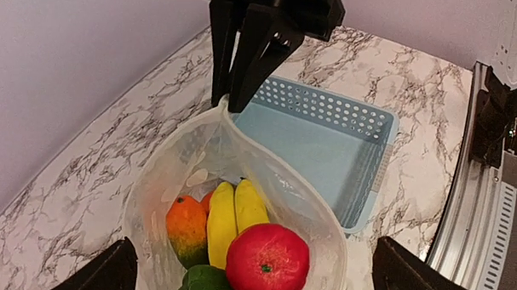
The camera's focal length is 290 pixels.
To be level with the banana at (221, 218), the gripper must still advance 14.5 cm.
Right now, the red apple at (268, 256) is 12.1 cm from the gripper tips.
Lining my fingers up with the banana at (221, 218) takes a sideways move of 3.1 cm left.
The up/down offset of the pepper at (206, 288) from the tool axis, in the end effector's frame, is 14.1 cm down.
The side of the gripper that the pepper at (206, 288) is on is the left.
